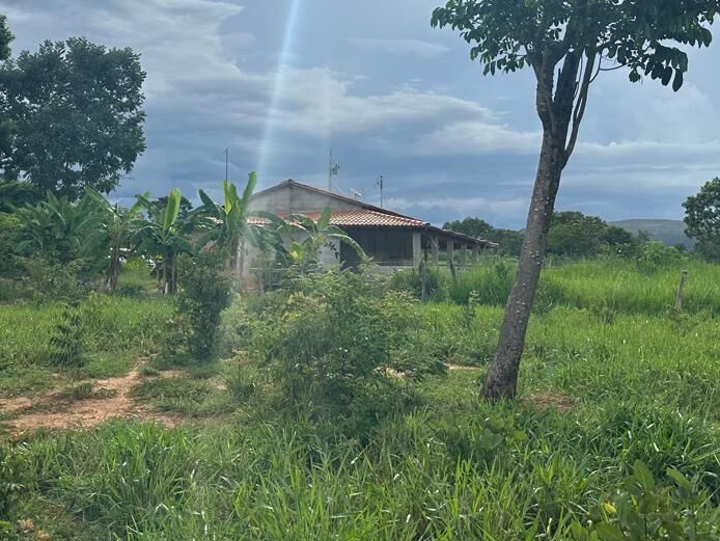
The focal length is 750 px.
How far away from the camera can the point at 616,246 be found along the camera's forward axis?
31833 mm

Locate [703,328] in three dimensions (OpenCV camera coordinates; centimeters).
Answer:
(551, 87, 1339)

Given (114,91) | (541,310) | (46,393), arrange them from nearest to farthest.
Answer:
(46,393) < (541,310) < (114,91)

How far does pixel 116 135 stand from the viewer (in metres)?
32.0

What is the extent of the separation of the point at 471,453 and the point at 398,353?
2073 mm

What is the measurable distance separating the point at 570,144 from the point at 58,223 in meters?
18.1

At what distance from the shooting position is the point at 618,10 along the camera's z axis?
6729mm

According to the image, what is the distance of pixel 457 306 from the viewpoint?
16252 millimetres

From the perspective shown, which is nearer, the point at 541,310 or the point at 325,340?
the point at 325,340

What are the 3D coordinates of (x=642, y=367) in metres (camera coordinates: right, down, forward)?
(3.22, 1.07, 9.48)

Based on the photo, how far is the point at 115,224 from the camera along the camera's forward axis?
1945 centimetres

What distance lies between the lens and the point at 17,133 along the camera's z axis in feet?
98.8

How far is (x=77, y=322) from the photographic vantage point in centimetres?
1010

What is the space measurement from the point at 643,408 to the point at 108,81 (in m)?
30.3

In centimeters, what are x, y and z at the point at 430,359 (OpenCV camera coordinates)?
(68, 88, 796)

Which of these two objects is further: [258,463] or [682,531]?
[258,463]

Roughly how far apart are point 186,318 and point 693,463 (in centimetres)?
700

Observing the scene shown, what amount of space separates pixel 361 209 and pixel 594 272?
554 inches

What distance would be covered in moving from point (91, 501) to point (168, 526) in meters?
0.97

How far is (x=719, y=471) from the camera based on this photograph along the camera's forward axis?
6094mm

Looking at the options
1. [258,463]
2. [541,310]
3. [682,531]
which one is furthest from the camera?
[541,310]

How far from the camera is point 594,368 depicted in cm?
931

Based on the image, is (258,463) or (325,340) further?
(325,340)
